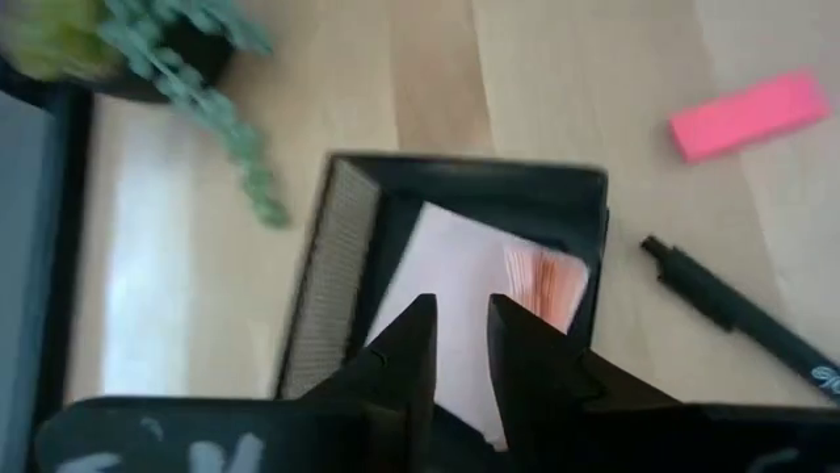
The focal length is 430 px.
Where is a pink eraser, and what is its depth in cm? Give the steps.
Pixel: (782, 104)
Edge pixels: (741, 93), (758, 138)
Apparent span = sqrt((758 - 741)**2 + (138 - 93)**2) = 48 px
Actual span ~ 1.8 cm
Distance = focal length * actual span / apparent span = 430 * 1.8 / 48 = 16.1 cm
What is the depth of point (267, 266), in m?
0.23
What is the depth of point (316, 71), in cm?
24.3
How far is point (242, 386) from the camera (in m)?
0.22
